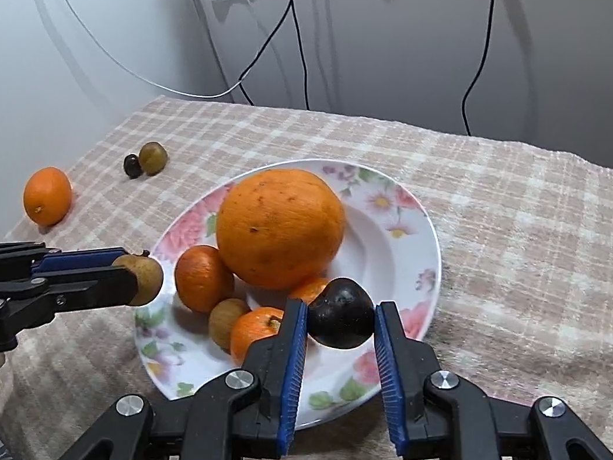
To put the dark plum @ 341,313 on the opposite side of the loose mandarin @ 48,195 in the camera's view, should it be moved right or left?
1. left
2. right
1
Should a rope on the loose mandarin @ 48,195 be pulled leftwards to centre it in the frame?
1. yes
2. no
2
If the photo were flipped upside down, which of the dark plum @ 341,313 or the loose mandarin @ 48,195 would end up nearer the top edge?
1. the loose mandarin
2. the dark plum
2
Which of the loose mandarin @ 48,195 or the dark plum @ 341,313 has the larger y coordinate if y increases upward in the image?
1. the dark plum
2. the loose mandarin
2
